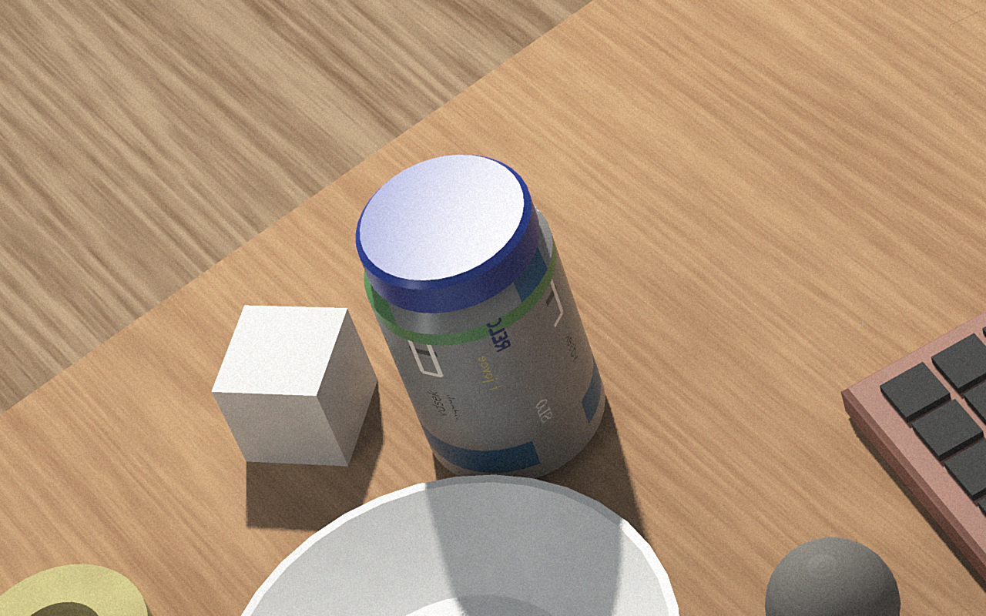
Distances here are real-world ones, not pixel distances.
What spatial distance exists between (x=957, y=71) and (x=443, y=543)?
25.8 centimetres

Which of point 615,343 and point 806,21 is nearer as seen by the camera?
point 615,343

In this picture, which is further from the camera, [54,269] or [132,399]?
[54,269]

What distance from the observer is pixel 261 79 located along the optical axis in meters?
2.426

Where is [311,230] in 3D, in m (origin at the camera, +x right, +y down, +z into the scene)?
(-0.065, -0.028, 1.056)

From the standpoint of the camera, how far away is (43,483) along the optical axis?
1.006 metres

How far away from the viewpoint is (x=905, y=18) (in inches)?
41.45

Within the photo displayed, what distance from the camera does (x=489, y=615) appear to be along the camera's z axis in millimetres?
917

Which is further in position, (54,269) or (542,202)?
(54,269)

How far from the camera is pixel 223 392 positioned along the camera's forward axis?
3.154 feet

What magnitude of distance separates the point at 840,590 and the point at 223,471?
0.783 ft

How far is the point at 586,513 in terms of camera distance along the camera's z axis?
2.984 ft

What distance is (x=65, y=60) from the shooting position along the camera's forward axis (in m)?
2.504

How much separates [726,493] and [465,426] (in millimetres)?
85

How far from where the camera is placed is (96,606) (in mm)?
939

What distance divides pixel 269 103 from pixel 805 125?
1409 millimetres

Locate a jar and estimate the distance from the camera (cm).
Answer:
(480,318), 89.2 cm

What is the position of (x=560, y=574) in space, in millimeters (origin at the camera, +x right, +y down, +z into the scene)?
(21, 83, 913)
